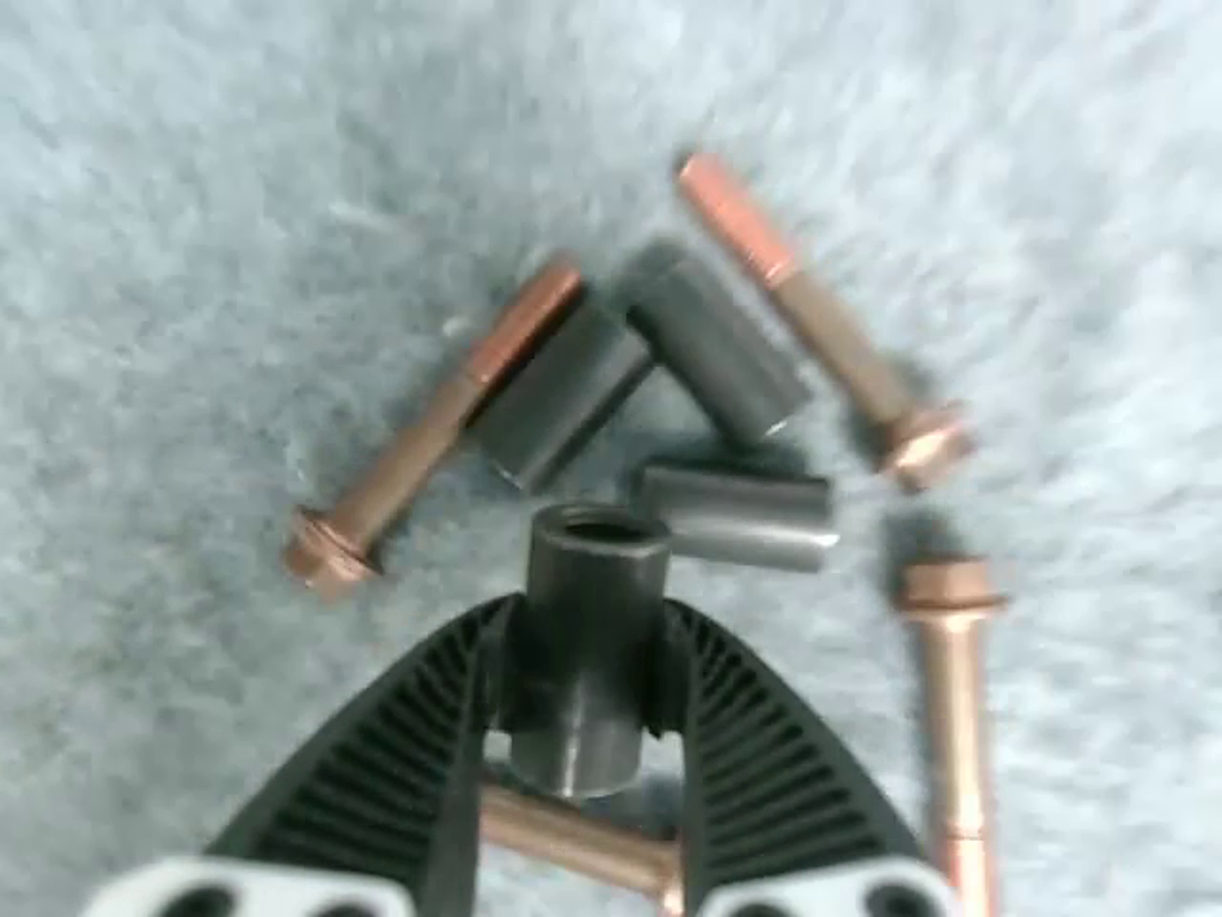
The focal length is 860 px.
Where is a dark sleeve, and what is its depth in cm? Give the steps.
Location: (596, 554)
Opposite edges: (561, 794), (601, 505)
Span in the image = √((601 - 561)² + (794 - 505)²) = 292 px
Actual span ≈ 4.0 cm
Depth = focal length · actual span / span in the image = 860 · 4.0 / 292 = 11.8 cm
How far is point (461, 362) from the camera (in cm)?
16.6
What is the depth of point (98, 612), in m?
0.162
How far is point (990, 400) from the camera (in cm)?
16.5
